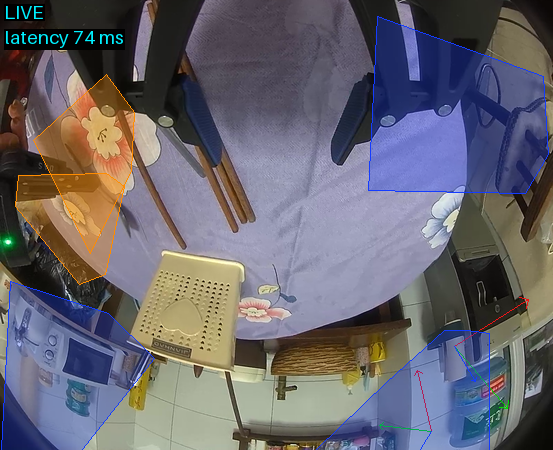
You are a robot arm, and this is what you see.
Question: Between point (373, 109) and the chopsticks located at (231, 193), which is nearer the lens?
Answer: point (373, 109)

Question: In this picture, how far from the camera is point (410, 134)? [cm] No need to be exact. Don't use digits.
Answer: fourteen centimetres

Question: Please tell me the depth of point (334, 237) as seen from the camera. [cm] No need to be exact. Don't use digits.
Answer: twenty-four centimetres

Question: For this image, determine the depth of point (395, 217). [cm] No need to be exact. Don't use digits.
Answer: twenty-one centimetres

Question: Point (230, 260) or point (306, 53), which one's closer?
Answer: point (306, 53)

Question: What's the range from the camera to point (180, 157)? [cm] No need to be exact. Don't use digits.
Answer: eighteen centimetres

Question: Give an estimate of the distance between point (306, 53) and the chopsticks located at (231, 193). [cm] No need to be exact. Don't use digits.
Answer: fourteen centimetres

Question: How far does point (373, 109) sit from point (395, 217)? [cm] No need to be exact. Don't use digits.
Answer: eighteen centimetres

